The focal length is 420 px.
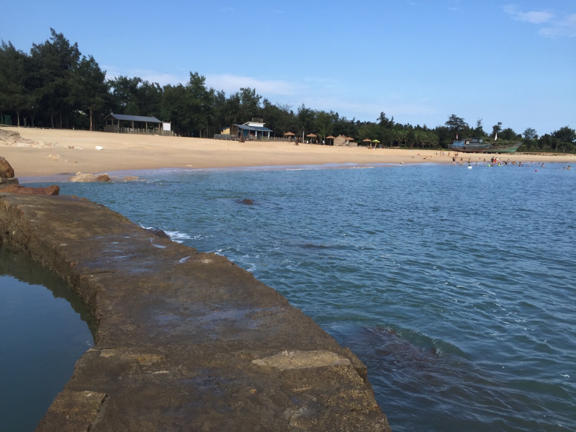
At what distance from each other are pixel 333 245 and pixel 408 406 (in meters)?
7.22

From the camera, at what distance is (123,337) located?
3.95 metres

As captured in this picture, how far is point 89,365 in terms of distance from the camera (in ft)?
11.0

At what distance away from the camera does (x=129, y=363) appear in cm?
342

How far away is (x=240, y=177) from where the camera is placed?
2836cm

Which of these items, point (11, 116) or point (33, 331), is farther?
point (11, 116)

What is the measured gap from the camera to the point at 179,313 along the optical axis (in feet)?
14.9

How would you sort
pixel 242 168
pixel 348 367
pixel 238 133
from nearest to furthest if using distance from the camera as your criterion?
pixel 348 367 < pixel 242 168 < pixel 238 133

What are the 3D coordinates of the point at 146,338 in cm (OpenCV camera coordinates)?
(-135, 116, 395)

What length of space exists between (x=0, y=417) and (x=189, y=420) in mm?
2276

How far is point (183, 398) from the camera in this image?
302cm

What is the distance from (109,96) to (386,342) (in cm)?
6371

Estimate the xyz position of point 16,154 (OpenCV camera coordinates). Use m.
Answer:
(-16.31, -3.71, 24.92)

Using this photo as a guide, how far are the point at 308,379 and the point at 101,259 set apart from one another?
4349mm

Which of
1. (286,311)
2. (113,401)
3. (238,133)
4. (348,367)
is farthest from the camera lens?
(238,133)

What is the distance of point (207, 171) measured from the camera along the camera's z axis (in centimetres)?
2978

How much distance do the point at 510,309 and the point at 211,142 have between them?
4560cm

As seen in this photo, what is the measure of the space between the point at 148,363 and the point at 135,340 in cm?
53

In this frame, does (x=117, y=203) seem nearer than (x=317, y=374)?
No

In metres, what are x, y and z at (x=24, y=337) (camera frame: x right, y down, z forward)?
(-3.37, 1.55, 5.32)

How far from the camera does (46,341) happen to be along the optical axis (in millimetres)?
5230

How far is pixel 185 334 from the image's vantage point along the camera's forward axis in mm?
4051

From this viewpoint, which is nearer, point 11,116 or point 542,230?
point 542,230
